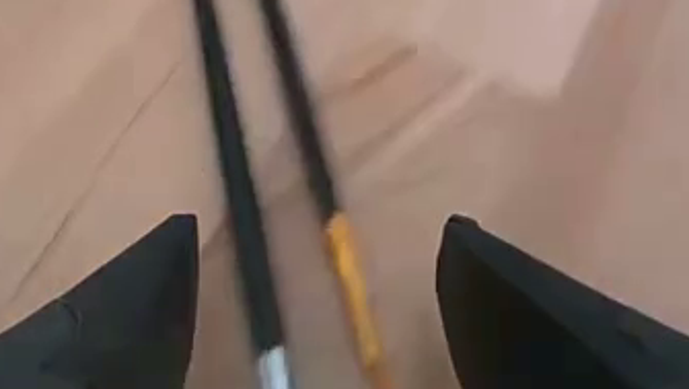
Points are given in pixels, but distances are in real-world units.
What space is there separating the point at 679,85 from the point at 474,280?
0.275ft

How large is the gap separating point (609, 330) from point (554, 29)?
0.10 metres

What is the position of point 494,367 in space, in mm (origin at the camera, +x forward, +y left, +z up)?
(90, -19, -22)

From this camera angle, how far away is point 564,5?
0.521ft

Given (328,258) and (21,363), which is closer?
(21,363)

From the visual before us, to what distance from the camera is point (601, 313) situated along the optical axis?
0.08m

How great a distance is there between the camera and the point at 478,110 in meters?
0.14

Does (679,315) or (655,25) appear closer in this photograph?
(679,315)

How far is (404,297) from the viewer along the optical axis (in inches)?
4.81

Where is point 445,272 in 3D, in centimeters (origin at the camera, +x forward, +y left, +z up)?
(10.5, -1.5, -1.2)

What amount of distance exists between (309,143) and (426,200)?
0.084 feet

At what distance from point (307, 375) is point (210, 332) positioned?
18 mm

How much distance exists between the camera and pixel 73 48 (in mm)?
146

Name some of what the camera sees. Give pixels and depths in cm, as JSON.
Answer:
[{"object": "orange stretch", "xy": [350, 278], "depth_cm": 12.2}]

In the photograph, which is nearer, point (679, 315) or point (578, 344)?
point (578, 344)

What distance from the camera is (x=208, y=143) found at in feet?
0.44

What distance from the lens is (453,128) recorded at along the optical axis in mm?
140

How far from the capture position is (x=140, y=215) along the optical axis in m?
0.13
